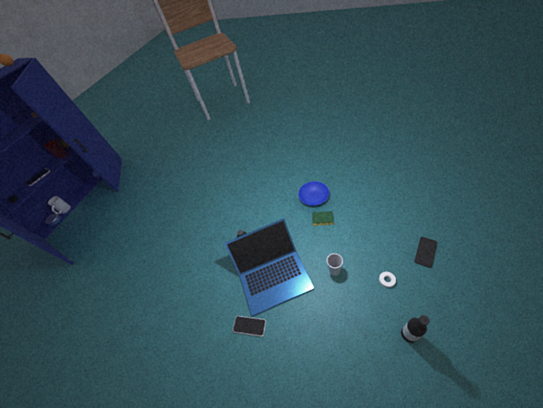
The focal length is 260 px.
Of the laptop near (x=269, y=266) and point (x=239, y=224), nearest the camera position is the laptop near (x=269, y=266).
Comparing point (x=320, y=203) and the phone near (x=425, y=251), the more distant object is point (x=320, y=203).
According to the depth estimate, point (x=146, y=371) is 1.14m from the camera.
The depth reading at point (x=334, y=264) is 1.26m.
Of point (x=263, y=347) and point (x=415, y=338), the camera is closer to point (x=415, y=338).
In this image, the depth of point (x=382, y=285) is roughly 1.17m.
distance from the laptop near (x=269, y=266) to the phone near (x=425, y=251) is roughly 0.75m
